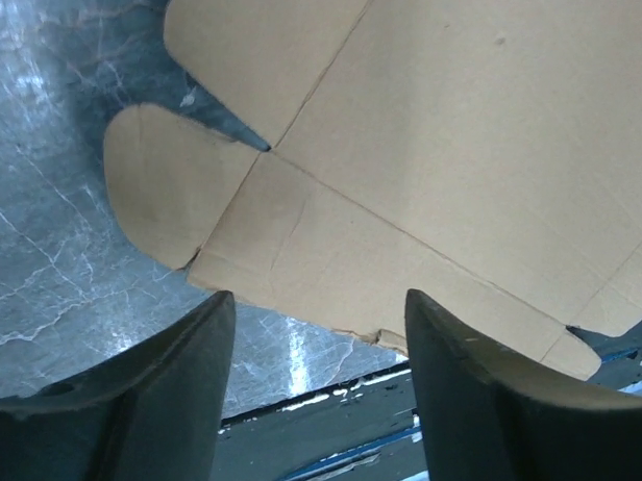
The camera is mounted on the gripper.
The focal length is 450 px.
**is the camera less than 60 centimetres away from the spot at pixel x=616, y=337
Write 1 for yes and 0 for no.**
1

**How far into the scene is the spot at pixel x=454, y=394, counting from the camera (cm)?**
8.9 centimetres

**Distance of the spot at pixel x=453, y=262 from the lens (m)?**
0.230 metres

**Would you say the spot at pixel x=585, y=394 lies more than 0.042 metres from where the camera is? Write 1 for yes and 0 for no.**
1

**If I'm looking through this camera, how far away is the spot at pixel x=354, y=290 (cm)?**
21.1 centimetres

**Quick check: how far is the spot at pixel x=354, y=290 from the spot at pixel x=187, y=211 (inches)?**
3.4 inches

